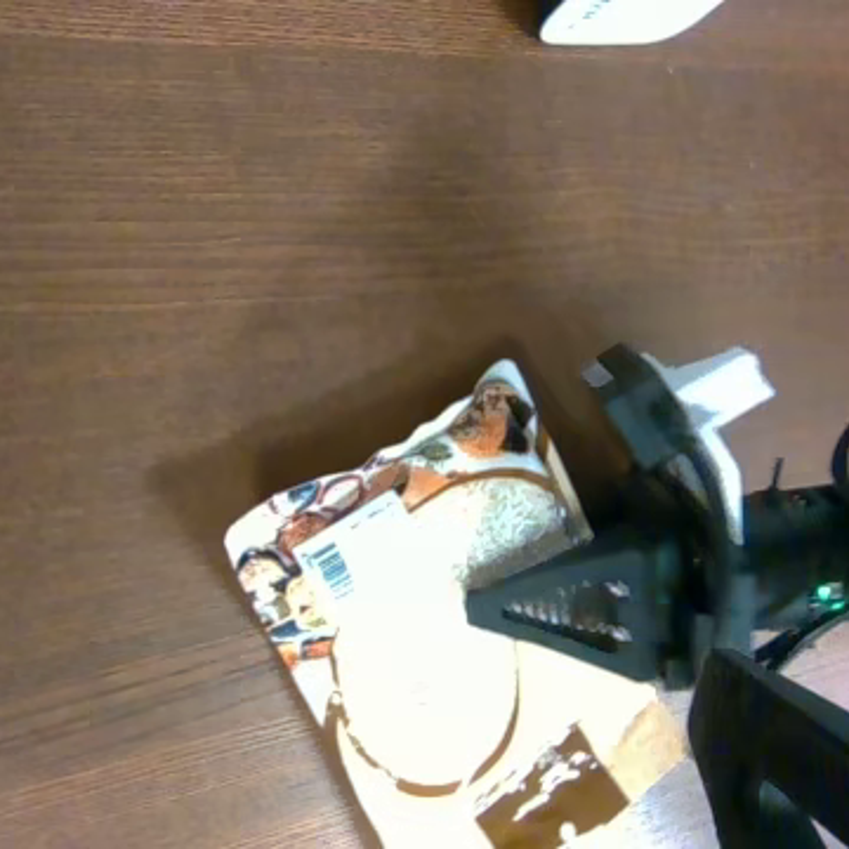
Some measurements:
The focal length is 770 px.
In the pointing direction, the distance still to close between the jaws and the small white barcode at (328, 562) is 19 cm.
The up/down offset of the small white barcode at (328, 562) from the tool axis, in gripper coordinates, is 12 cm down.
